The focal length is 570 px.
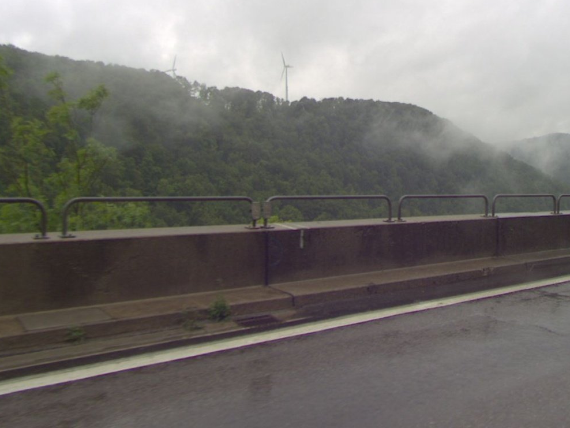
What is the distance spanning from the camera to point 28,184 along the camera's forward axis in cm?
1127

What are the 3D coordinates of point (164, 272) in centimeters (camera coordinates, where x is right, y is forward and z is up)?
(-136, 681, -64)

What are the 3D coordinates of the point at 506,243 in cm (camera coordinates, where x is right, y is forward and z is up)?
(415, 1037, -53)

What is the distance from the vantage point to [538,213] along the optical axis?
36.3ft

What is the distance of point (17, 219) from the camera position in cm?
1084

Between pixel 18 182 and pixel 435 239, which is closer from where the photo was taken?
pixel 435 239

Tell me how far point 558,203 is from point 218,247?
8.18 meters

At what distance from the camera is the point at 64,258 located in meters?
6.20

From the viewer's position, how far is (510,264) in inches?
372

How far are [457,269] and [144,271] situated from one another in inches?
185

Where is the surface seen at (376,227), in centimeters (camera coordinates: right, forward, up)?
(138, 854, -21)

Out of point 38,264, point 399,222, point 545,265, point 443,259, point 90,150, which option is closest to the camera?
point 38,264

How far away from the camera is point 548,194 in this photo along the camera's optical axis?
1156cm

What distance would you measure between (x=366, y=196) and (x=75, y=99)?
218 inches

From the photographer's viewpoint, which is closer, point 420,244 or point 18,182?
point 420,244

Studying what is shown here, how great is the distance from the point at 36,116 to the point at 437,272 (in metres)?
7.17

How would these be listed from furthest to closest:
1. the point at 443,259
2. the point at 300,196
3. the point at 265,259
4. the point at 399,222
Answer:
the point at 443,259, the point at 399,222, the point at 300,196, the point at 265,259

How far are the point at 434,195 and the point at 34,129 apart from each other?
7.92m

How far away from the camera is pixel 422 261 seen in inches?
362

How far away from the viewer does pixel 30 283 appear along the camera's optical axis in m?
6.03

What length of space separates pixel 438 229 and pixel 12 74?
8128mm

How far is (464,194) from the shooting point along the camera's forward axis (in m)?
9.90

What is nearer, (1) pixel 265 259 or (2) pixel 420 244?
(1) pixel 265 259
